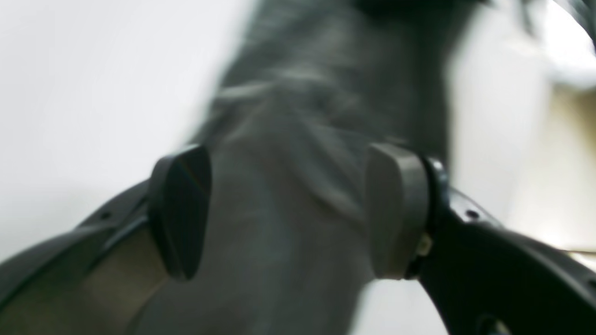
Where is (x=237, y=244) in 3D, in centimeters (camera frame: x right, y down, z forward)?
(-3.7, 4.7, 19.0)

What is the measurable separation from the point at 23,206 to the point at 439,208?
0.744ft

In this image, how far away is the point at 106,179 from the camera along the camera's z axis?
0.196 meters

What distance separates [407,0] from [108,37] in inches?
9.00

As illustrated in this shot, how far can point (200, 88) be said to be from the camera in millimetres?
217

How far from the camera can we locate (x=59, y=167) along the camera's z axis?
0.626ft

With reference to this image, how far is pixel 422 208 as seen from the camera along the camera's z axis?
79mm

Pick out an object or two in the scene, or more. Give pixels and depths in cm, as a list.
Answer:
- shirt fabric (289,147): 20.3 cm

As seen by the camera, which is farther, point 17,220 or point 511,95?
point 511,95

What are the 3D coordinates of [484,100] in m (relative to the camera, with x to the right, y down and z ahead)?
(0.159, -0.057, 0.272)

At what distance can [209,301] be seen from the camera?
0.633 feet

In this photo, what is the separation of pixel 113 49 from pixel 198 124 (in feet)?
0.236

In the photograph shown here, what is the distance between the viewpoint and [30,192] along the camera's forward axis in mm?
186

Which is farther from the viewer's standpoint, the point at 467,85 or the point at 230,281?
the point at 467,85

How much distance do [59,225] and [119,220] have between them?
0.153 meters

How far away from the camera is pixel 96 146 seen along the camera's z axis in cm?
19.7

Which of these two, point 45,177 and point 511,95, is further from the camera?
point 511,95

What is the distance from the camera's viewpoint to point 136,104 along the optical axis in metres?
0.205
